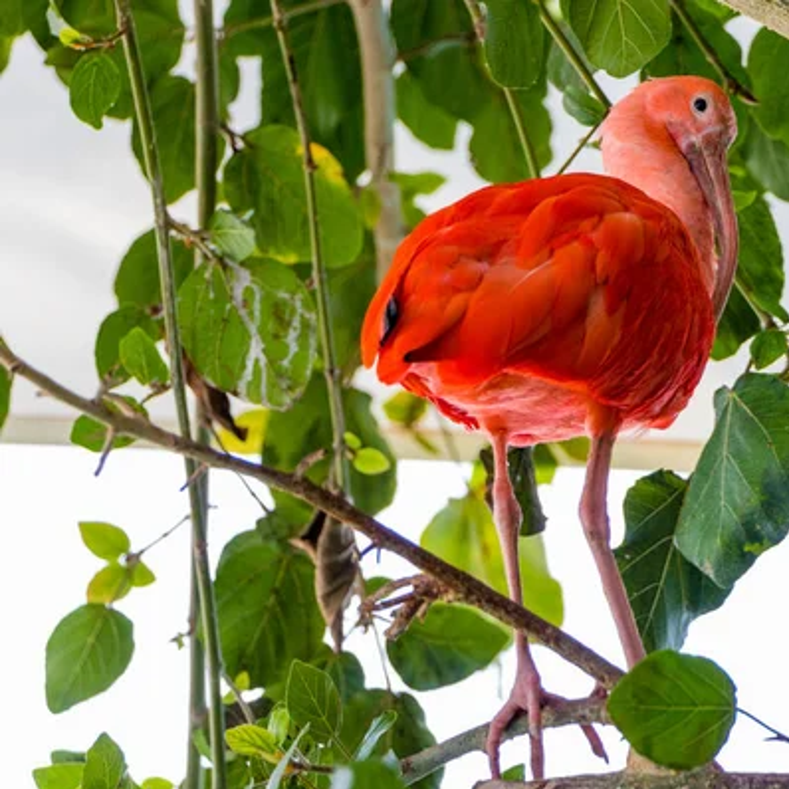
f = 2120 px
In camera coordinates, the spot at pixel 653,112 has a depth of 4.9 feet.
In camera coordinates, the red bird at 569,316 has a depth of 4.0 feet.
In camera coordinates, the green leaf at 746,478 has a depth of 4.3 feet.
